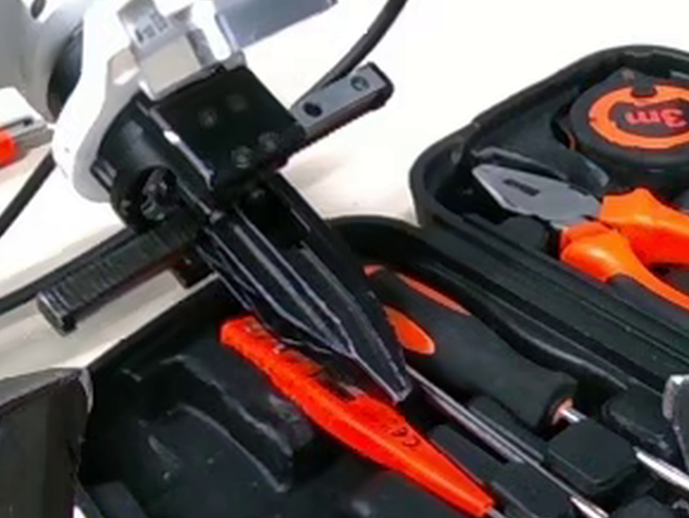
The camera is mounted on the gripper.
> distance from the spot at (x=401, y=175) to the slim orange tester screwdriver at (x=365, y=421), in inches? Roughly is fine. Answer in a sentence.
The slim orange tester screwdriver at (x=365, y=421) lies at a distance from the spot at (x=401, y=175) of about 5 inches.
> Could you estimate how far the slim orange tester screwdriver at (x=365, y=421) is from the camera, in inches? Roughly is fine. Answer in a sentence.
The depth at the slim orange tester screwdriver at (x=365, y=421) is 10 inches.
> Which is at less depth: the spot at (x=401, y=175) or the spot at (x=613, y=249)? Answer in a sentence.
Of the spot at (x=401, y=175) and the spot at (x=613, y=249), the lower depth value goes to the spot at (x=613, y=249).
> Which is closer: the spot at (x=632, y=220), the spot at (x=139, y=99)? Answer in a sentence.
Between the spot at (x=632, y=220) and the spot at (x=139, y=99), the one that comes first in depth is the spot at (x=139, y=99).
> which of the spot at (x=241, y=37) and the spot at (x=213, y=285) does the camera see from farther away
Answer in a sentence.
Of the pair the spot at (x=241, y=37) and the spot at (x=213, y=285), the one farther out is the spot at (x=213, y=285).
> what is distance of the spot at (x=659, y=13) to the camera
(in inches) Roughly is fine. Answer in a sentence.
The camera is separated from the spot at (x=659, y=13) by 18 inches.
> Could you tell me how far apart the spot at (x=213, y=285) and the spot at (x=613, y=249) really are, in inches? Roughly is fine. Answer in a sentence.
In the real scene, the spot at (x=213, y=285) and the spot at (x=613, y=249) are separated by 5 inches, point to point.
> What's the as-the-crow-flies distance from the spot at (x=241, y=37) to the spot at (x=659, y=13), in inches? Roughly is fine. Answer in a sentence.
From the spot at (x=241, y=37) to the spot at (x=659, y=13) it is 11 inches.
